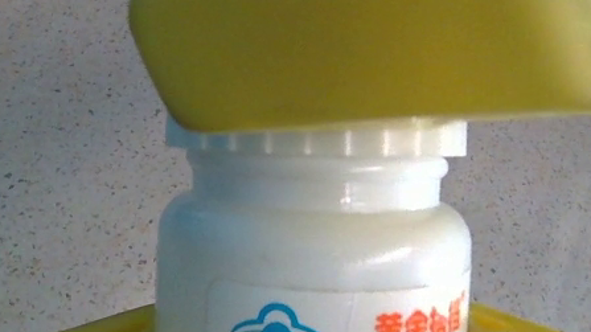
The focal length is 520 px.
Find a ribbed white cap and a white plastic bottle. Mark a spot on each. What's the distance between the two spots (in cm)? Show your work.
Ribbed white cap: at (405, 136), depth ≈ 6.5 cm
White plastic bottle: at (314, 255), depth ≈ 6.0 cm
Difference in the image plane ≈ 1.8 cm
Depth difference = 6.5 − 6.0 = 0.5 cm
Total distance = √(difference in the image plane² + depth difference²) = √(1.8² + 0.5²) = 1.9 cm
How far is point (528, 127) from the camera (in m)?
0.468
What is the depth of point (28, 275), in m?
0.293
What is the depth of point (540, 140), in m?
0.461
